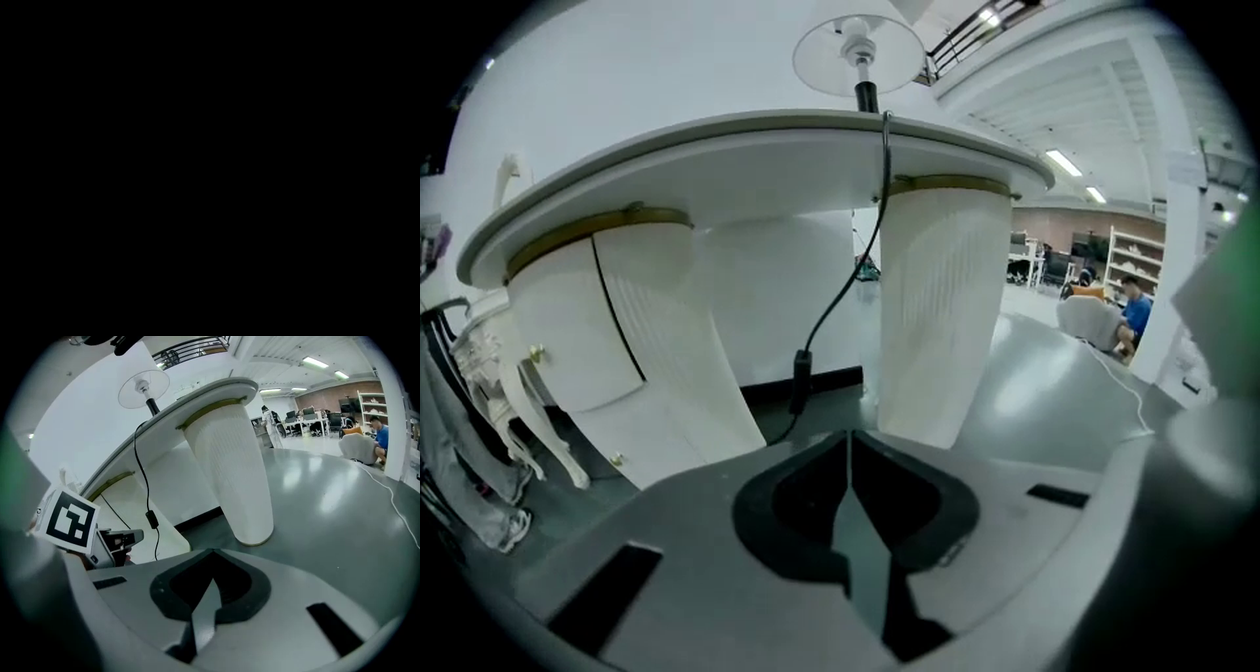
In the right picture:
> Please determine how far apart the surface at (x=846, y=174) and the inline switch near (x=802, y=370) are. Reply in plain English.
Straight-line distance, the surface at (x=846, y=174) to the inline switch near (x=802, y=370): 30.1 cm.
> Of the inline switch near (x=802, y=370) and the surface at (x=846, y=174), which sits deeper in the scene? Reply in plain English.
Comparing the surface at (x=846, y=174) and the inline switch near (x=802, y=370), the more distant object is the surface at (x=846, y=174).
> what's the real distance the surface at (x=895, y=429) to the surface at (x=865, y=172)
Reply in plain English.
Taking depth into account, the surface at (x=895, y=429) and the surface at (x=865, y=172) are 60.5 cm apart.
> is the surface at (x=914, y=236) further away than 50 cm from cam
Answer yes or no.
no
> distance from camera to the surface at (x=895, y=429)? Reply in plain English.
Relative to the camera, the surface at (x=895, y=429) sits at a depth of 53.3 cm.
